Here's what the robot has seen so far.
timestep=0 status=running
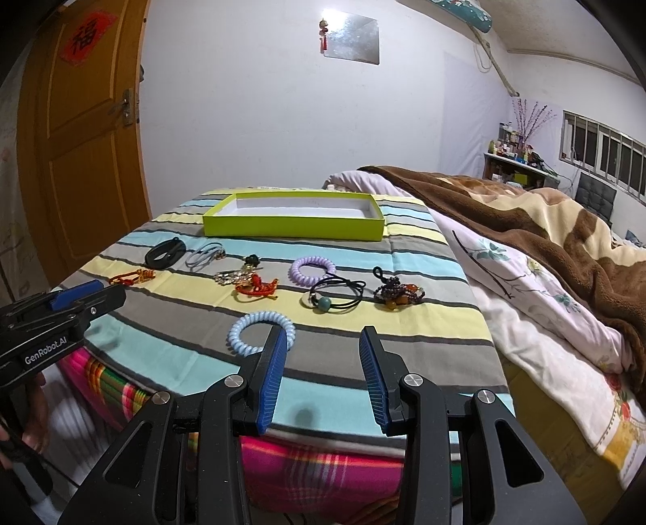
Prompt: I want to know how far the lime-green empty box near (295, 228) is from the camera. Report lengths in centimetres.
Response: 35.5 cm

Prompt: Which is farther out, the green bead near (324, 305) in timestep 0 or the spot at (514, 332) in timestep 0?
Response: the spot at (514, 332) in timestep 0

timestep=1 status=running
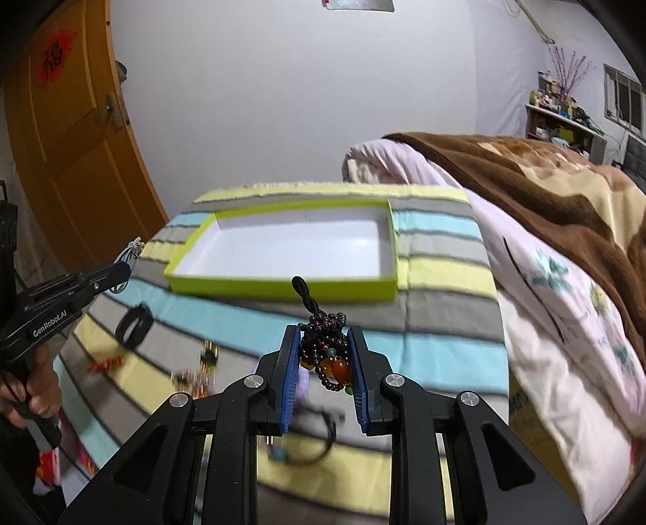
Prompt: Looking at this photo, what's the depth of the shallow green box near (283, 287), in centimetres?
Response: 24.2 cm

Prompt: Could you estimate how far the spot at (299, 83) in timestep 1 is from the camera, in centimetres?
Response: 100.9 cm

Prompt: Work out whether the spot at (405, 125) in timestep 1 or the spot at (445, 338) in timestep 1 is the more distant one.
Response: the spot at (405, 125) in timestep 1

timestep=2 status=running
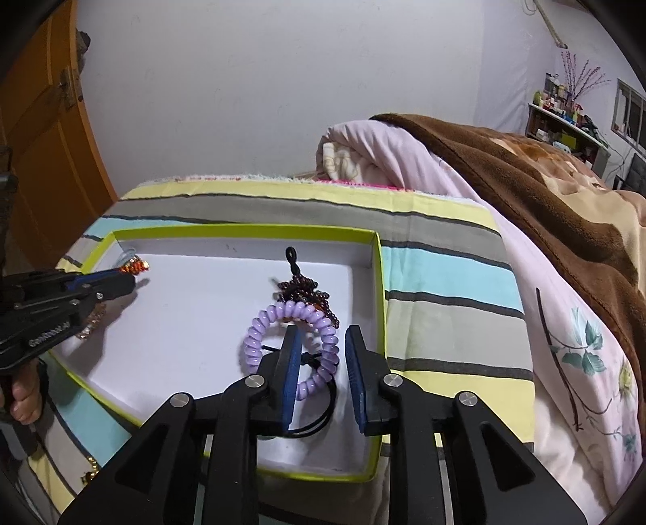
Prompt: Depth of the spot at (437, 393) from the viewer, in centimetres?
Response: 11.7 cm

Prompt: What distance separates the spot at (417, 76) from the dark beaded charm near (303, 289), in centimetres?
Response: 141.7 cm

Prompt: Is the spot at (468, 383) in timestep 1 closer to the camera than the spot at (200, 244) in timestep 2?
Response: yes

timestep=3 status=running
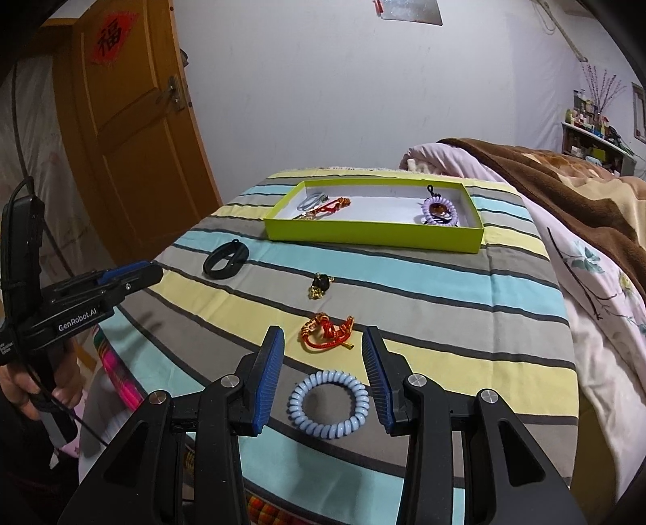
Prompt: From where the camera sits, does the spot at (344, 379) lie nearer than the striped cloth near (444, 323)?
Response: yes

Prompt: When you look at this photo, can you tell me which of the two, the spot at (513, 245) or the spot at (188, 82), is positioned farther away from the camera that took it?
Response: the spot at (188, 82)

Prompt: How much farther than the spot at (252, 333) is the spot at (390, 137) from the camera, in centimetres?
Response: 104.2 cm

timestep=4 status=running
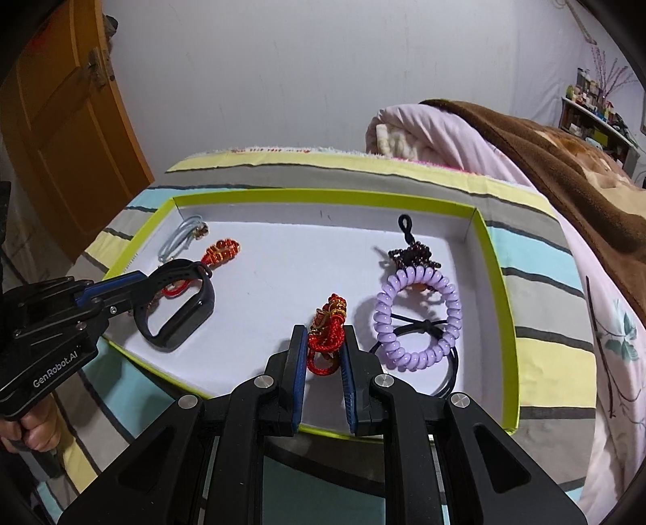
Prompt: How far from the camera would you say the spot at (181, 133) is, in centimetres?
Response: 95.8 cm

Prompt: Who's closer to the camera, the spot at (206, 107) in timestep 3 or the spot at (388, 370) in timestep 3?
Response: the spot at (388, 370) in timestep 3

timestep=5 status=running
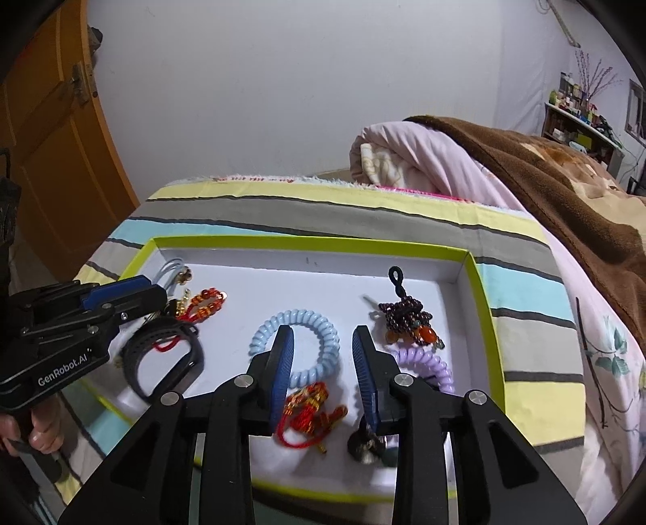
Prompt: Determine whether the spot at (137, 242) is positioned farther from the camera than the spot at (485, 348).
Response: yes

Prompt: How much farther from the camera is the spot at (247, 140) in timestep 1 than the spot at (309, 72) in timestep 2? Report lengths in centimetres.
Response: 29.3 cm

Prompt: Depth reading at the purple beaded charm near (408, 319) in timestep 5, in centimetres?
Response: 13.7 cm

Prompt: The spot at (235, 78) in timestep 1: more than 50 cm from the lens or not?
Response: yes

